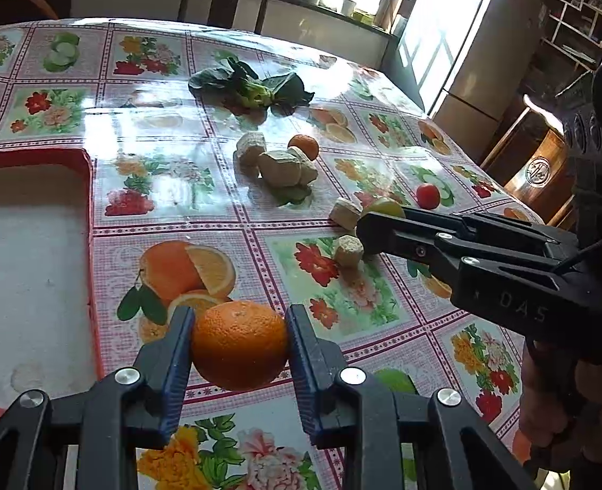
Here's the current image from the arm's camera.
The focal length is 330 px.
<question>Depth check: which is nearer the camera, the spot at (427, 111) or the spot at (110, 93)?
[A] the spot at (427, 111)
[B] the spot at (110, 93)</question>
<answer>[B]</answer>
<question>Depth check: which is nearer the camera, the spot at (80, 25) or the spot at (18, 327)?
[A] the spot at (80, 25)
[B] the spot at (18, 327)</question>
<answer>[B]</answer>
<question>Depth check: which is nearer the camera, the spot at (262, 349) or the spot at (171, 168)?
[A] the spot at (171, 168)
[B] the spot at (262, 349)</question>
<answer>[B]</answer>
